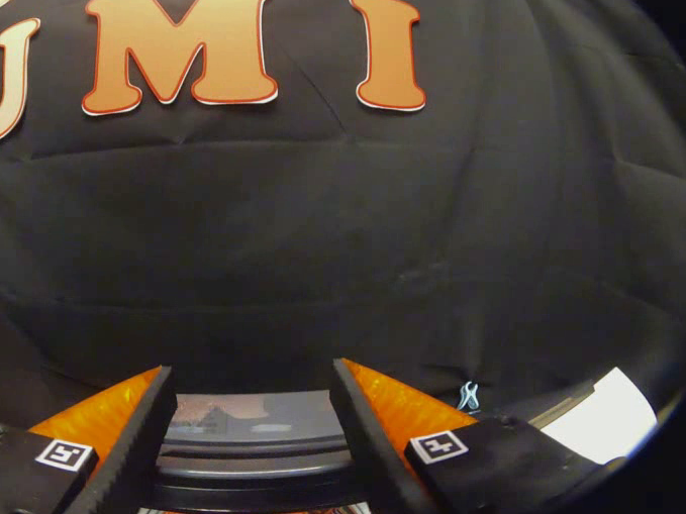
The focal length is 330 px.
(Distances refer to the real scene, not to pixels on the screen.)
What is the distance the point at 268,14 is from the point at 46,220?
2.169 ft

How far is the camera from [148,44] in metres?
0.40

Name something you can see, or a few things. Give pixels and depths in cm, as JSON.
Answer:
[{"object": "black cloth wall", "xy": [254, 246], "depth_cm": 62.6}]

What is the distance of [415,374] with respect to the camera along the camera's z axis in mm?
936

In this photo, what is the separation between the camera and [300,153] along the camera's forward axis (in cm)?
57.6

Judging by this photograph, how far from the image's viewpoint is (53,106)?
0.38 m

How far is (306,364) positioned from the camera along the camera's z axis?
2.616 feet

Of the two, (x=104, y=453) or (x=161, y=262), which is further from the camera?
(x=161, y=262)

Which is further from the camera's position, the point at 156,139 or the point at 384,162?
the point at 384,162

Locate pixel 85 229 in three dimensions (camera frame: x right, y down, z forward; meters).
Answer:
(-0.502, -0.057, 0.508)

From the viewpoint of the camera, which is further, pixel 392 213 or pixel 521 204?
pixel 521 204

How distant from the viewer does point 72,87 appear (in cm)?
38.1

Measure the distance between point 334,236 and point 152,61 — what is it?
52.9 cm

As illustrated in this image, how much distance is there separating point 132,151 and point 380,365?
2.747 ft

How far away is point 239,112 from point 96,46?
338mm

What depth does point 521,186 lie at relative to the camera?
0.77 m

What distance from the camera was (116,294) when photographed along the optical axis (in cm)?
58.5

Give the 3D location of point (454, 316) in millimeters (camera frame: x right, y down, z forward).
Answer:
(314, 186, 868)
